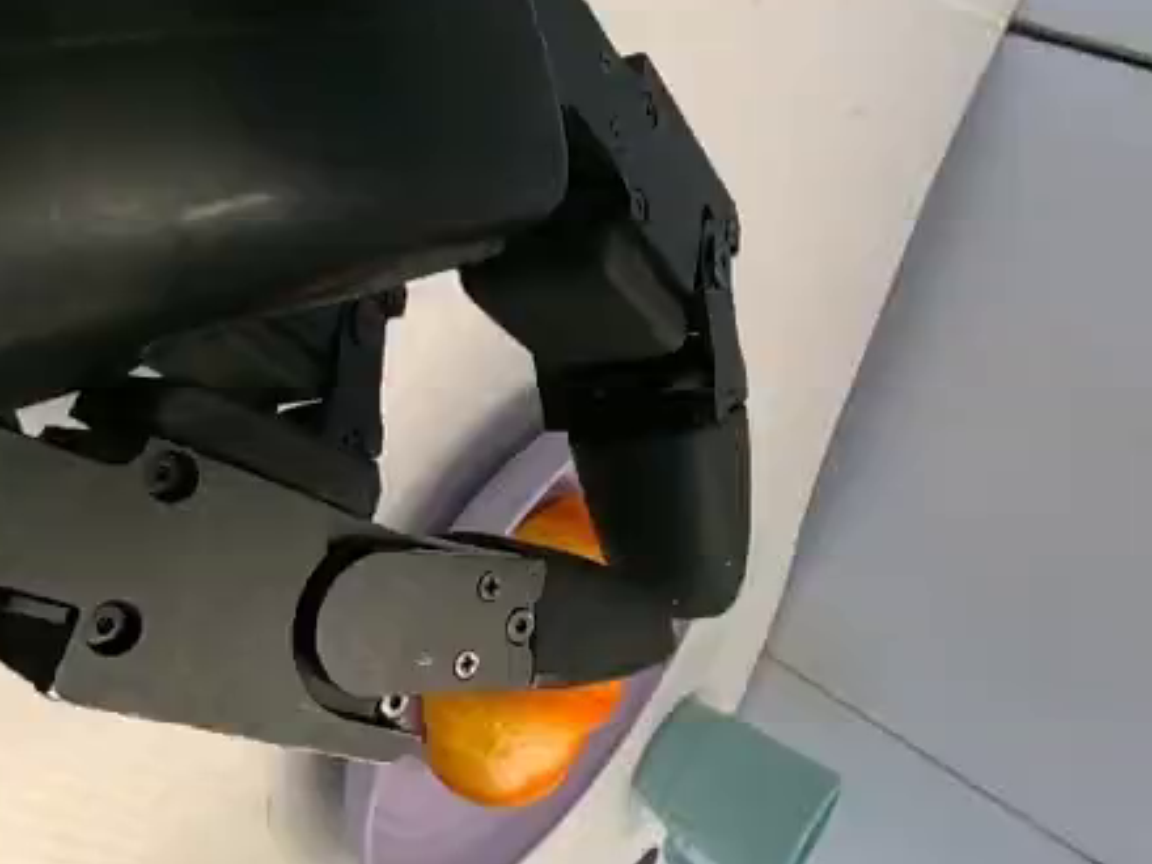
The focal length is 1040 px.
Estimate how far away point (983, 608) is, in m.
0.566
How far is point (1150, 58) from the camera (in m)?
0.485
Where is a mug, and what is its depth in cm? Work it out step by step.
Position in the image: (744, 805)
Opposite edges: (640, 763), (807, 856)
Size in pixels = √((807 − 640)² + (856 − 763)²) = 191 px
Physical size ≈ 9.6 cm
Distance from the camera = focal length × physical size ÷ size in pixels = 1040 × 9.6 ÷ 191 = 52.3 cm
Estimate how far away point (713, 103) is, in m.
0.323
